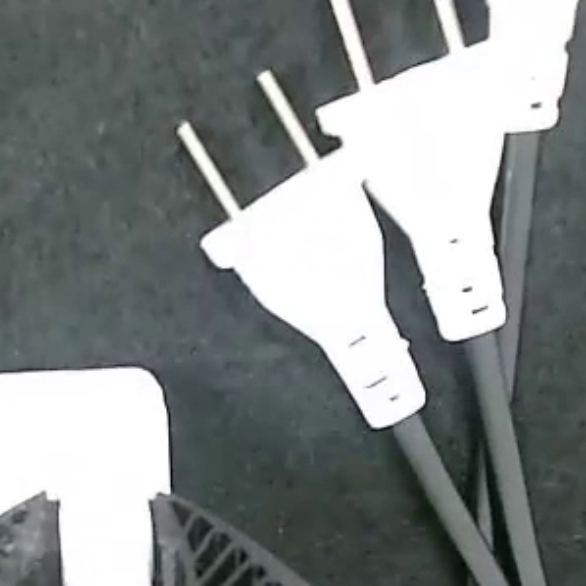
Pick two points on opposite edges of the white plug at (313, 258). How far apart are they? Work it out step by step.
Real span ~ 1.9 cm
Edges: (256, 295), (373, 221)
Apparent span = sqrt((373 - 256)**2 + (295 - 221)**2) = 138 px
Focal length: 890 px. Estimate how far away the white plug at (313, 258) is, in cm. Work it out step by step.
Depth = focal length * real span / apparent span = 890 * 1.9 / 138 = 12.3 cm
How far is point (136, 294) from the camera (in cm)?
13.2
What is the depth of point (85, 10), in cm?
12.0
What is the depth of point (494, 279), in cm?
12.8
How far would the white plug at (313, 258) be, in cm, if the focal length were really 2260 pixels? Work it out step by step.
Depth = focal length * real span / apparent span = 2260 * 1.9 / 138 = 31.1 cm
